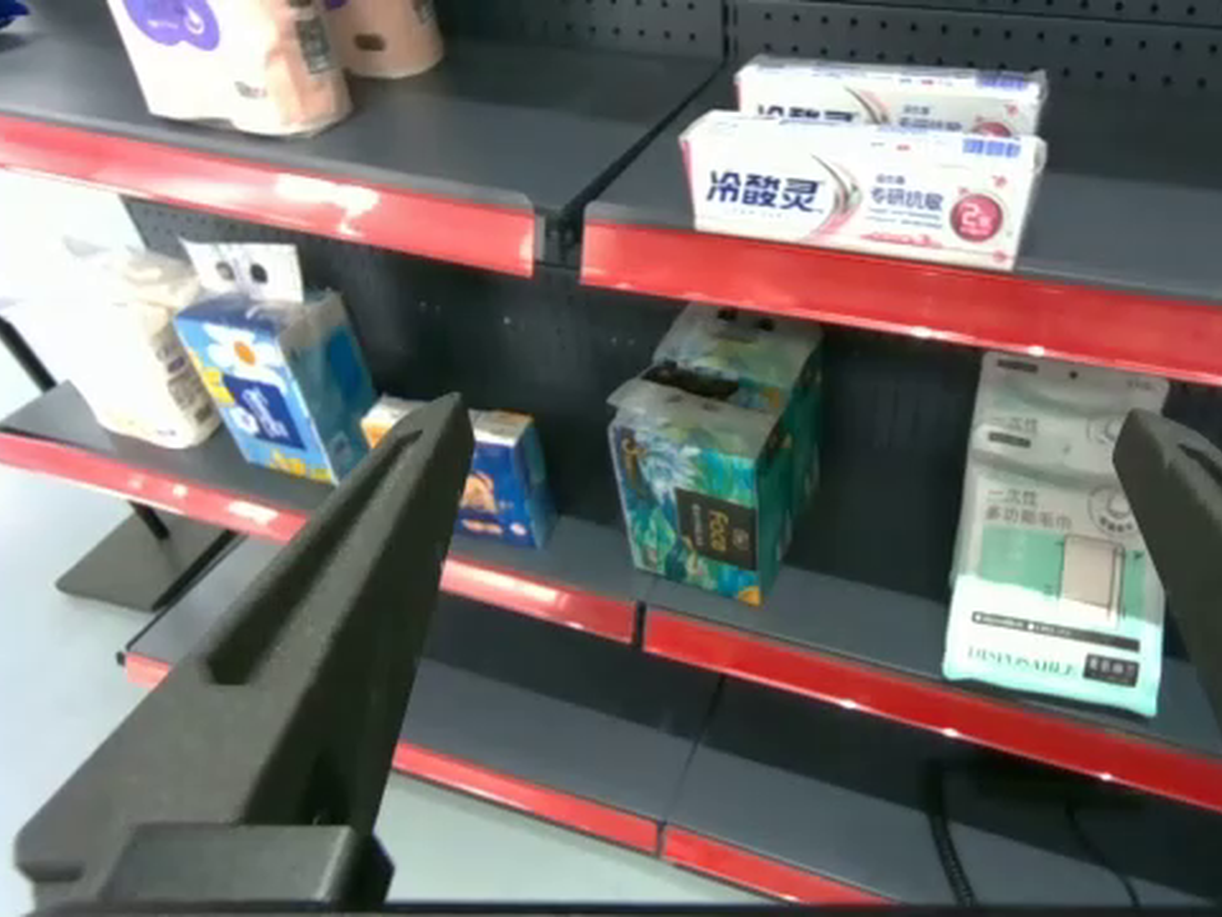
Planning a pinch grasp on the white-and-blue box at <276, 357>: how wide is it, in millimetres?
150
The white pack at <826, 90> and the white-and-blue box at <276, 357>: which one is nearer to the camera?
white pack
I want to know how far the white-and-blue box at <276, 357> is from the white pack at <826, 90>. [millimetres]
572
